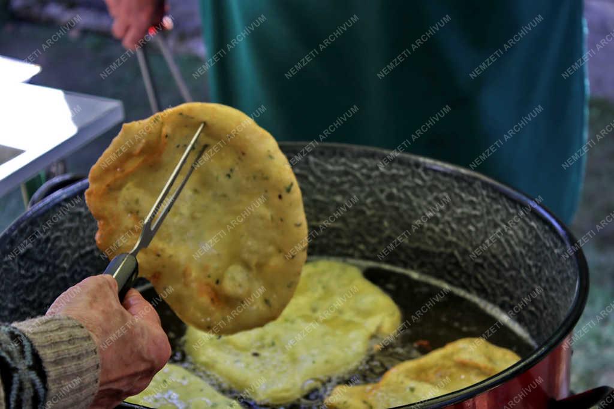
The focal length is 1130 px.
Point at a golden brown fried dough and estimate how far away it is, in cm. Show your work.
Position in the image: (207, 216)
Endpoints: (131, 123), (280, 312)
Size in pixels = sqrt((280 - 131)^2 + (312 - 123)^2) = 241 px
Actual size ≈ 22.9 cm
Depth = focal length * actual size / size in pixels = 1130 * 22.9 / 241 = 107.4 cm
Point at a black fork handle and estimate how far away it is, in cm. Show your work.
Position in the image: (123, 272)
Endpoints: (123, 253), (123, 300)
Size in pixels = 300 - 253 = 47 px
Actual size ≈ 3.7 cm
Depth = focal length * actual size / size in pixels = 1130 * 3.7 / 47 = 89.0 cm
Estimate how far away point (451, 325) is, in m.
1.204
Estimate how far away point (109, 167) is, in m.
1.048
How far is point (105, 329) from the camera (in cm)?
81.9
